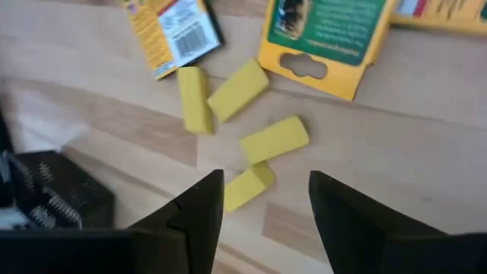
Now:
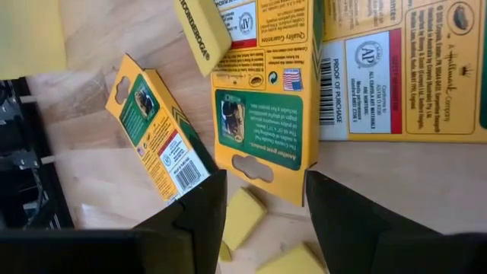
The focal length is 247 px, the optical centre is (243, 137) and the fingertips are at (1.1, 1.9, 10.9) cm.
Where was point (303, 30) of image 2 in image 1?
out of view
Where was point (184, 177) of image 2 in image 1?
[185, 43]
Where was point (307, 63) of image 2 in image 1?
out of view
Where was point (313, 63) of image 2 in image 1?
out of view
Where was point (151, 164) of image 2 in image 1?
[145, 25]
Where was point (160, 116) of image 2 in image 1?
out of view
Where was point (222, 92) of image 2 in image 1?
out of view
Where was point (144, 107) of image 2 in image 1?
out of view
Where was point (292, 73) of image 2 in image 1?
out of view
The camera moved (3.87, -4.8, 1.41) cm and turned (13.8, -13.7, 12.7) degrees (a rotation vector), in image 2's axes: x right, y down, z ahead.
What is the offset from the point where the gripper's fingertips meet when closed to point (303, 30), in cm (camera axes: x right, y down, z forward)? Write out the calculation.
Same point in image 1: out of view, so can't triangulate
Depth ≈ 9.5 cm
Right of the camera = (x - centre x) · depth / focal length = (303 - 243) · 9.5 / 247 = 2.3 cm
Down from the camera = (y - centre y) · depth / focal length = (30 - 137) · 9.5 / 247 = -4.1 cm
From the fingertips = (right, down, depth) - fingertips = (2.3, -4.1, 9.5) - (1.1, 1.9, 10.9) = (1.2, -6.0, -1.4) cm
Would closing now pinch that exact spot? no
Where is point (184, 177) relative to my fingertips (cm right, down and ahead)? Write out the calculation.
Same point in image 1: (185, 43)
Lens distortion: small
With the camera's turn undone = (185, 43) rotated by (-13.8, 13.7, -12.7) degrees = (235, 115)
Parallax in y = 115 - 177 = -62 px
Pixels from centre = 115 - 137 = -22 px
Depth = (focal length · move down - pixels from centre · move ahead) / parallax = (247 · (-4.8) - (-22) · 1.41) / (-62) = (-1185.6 - (-31.02)) / (-62) = -1154.58 / (-62) = 18.6 cm
Right of the camera = (x - centre x) · depth / focal length = (184 - 243) · 18.6 / 247 = -4.4 cm
Down from the camera = (y - centre y) · depth / focal length = (177 - 137) · 18.6 / 247 = 3.0 cm
From the fingertips = (right, down, depth) - fingertips = (-4.4, 3.0, 18.6) - (1.1, 1.9, 10.9) = (-5.5, 1.1, 7.7) cm
Would closing now pinch that exact spot? no
